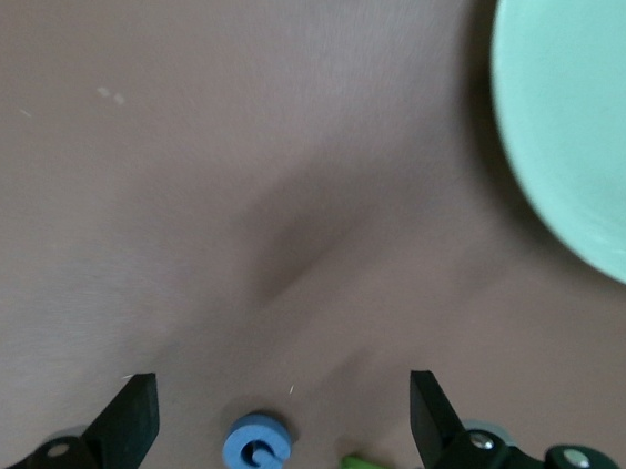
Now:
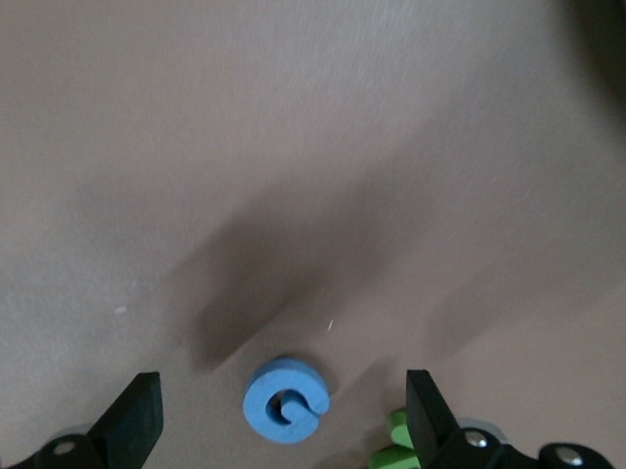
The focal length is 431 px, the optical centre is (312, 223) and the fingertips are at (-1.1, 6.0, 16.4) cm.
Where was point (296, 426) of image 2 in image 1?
[264, 468]
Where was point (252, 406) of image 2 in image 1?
[230, 451]
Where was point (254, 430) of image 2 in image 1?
out of view
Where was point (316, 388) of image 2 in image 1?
[280, 440]
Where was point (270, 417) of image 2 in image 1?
[243, 461]
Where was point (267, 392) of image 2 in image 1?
[242, 441]
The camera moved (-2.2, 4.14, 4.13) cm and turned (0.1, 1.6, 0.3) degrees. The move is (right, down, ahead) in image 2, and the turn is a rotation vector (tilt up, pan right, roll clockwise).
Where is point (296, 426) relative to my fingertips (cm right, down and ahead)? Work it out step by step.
Same point in image 1: (264, 468)
Lens distortion: small
Corrected for the turn = (264, 468) rotated by (-0.1, -1.6, -0.3) degrees = (253, 470)
Parallax in y = 470 - 426 = 44 px
Pixels from centre = 470 - 223 = 247 px
Depth = (focal length * move down - pixels from centre * move ahead) / parallax = (431 * 4.14 - 247 * 4.13) / 44 = (1784.34 - 1020.11) / 44 = 764.23 / 44 = 17.4 cm
Right of the camera = (x - centre x) * depth / focal length = (296 - 312) * 17.4 / 431 = -0.6 cm
Down from the camera = (y - centre y) * depth / focal length = (426 - 223) * 17.4 / 431 = 8.2 cm
Offset = (right, down, depth) - fingertips = (-0.6, 8.2, 17.4) - (-1.1, 6.0, 16.4) = (0.5, 2.2, 1.0) cm
Would closing now pinch that exact spot? no
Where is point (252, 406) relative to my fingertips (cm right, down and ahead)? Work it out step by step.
Same point in image 1: (230, 451)
Lens distortion: small
Corrected for the turn = (230, 451) rotated by (-0.1, -1.6, -0.3) degrees = (219, 454)
Parallax in y = 454 - 406 = 48 px
Pixels from centre = 454 - 223 = 231 px
Depth = (focal length * move down - pixels from centre * move ahead) / parallax = (431 * 4.14 - 231 * 4.13) / 48 = (1784.34 - 954.03) / 48 = 830.31 / 48 = 17.3 cm
Right of the camera = (x - centre x) * depth / focal length = (252 - 312) * 17.3 / 431 = -2.4 cm
Down from the camera = (y - centre y) * depth / focal length = (406 - 223) * 17.3 / 431 = 7.3 cm
Offset = (right, down, depth) - fingertips = (-2.4, 7.3, 17.3) - (-1.1, 6.0, 16.4) = (-1.3, 1.3, 0.9) cm
Would closing now pinch that exact spot? maybe
